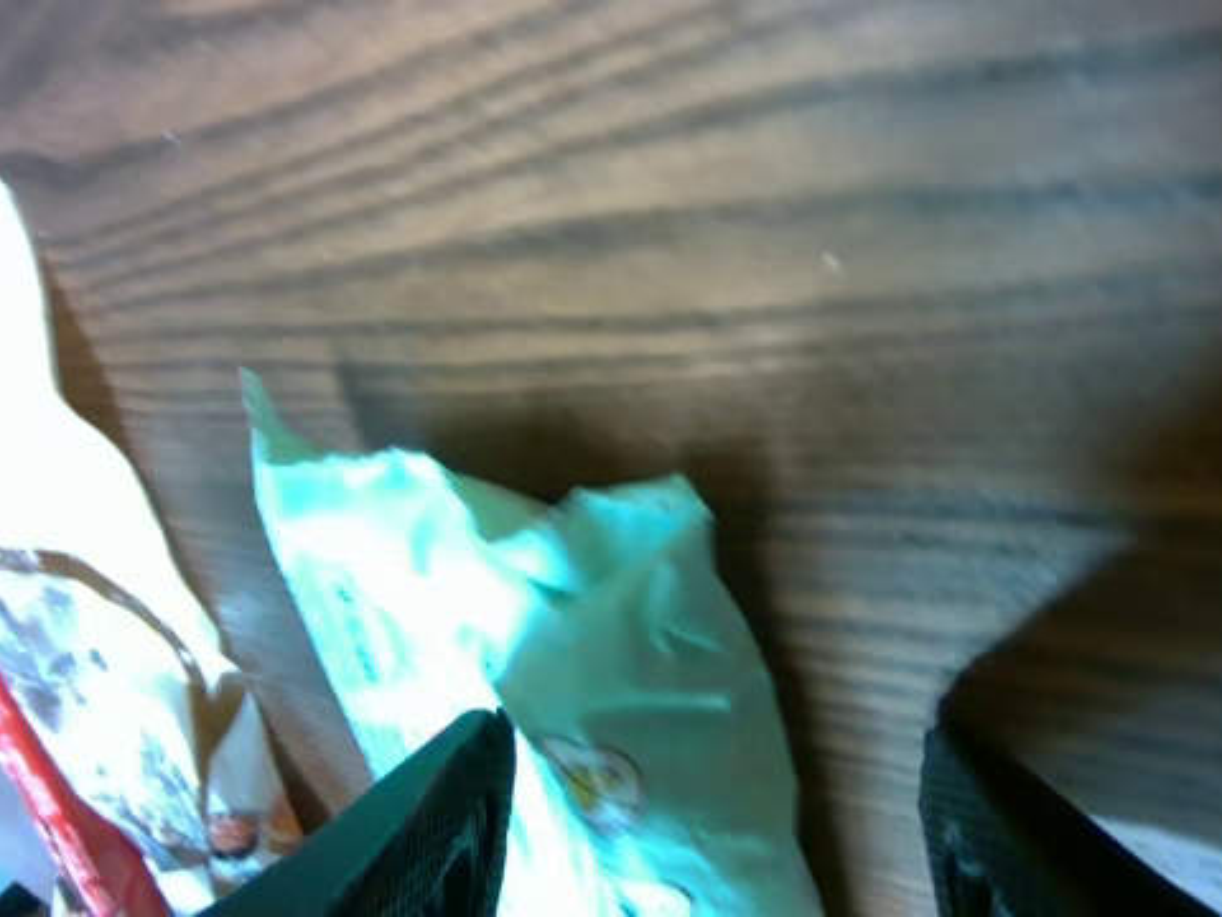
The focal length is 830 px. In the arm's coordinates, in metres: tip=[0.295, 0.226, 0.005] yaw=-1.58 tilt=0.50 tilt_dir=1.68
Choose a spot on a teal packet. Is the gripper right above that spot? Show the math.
Teal packet: at (484, 599)
Spot straight below the gripper: (739, 734)
Gap right in the picture ≈ -0.027 m
Gap up in the picture ≈ 0.017 m
Picture right, in the arm's axes = (cos(yaw), sin(yaw)) = (cos(-1.58), sin(-1.58)) = (-0.009, -1.000)
Picture up, in the arm's axes = (-sin(yaw), cos(yaw)) = (1.000, -0.009)
Move = gap right * picture right + gap up * picture up = -0.027 * (-0.009, -1.000) + 0.017 * (1.000, -0.009) = (0.017, 0.027) m
Goal = tip + move = (0.295, 0.226) + (0.017, 0.027) = (0.312, 0.253) m
Distance to move = sqrt(0.017^2 + 0.027^2) = 0.032 m
Lined up (within 0.02 m)? 0.032 >= 0.02, so no
